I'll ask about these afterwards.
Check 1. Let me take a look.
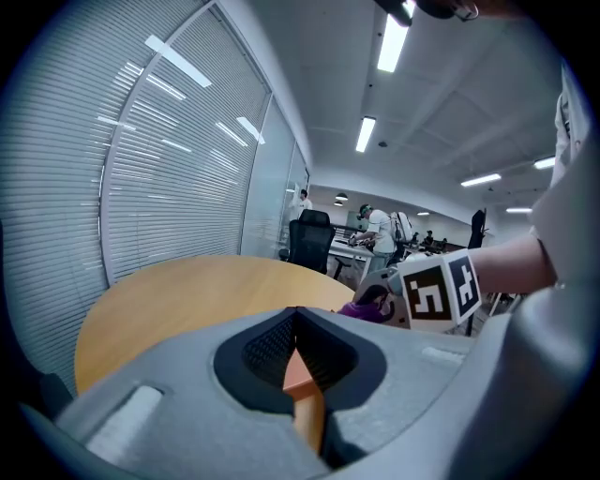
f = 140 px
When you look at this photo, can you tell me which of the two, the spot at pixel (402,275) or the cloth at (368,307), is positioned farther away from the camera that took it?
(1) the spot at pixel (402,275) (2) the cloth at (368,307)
2
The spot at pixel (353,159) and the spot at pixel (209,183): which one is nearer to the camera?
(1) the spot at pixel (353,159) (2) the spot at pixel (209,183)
2
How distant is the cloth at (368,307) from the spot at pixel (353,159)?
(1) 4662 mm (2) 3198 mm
1
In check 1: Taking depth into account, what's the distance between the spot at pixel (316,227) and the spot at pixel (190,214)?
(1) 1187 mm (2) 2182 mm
1
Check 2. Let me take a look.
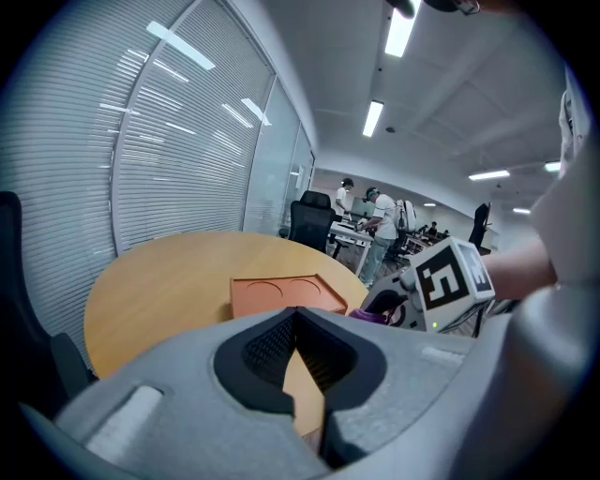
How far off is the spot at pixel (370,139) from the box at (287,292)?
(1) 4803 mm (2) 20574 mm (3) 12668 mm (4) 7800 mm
1
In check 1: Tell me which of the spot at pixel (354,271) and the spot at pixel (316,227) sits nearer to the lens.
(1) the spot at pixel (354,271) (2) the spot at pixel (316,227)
2
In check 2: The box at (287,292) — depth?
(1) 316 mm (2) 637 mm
1
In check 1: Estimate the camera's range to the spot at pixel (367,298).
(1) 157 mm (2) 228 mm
2
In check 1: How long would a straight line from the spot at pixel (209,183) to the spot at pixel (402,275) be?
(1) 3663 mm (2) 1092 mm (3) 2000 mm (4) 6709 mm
2
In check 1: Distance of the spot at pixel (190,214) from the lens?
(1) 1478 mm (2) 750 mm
2
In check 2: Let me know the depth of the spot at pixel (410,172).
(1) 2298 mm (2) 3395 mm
2
